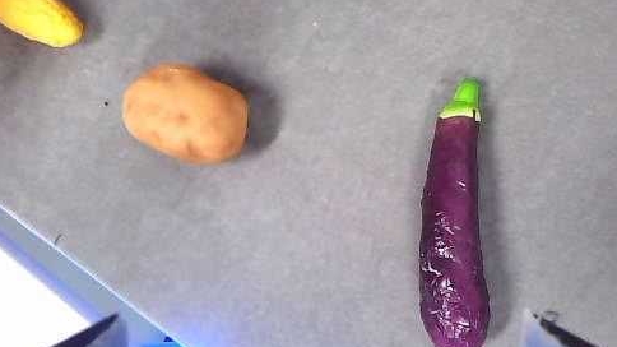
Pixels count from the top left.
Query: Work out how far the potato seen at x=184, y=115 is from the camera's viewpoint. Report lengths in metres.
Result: 0.368
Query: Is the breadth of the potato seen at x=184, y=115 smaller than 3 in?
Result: Yep.
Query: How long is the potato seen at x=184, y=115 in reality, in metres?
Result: 0.085
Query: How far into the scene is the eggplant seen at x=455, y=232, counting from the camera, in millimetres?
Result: 342
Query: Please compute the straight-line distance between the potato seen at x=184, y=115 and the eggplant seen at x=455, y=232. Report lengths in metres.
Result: 0.186
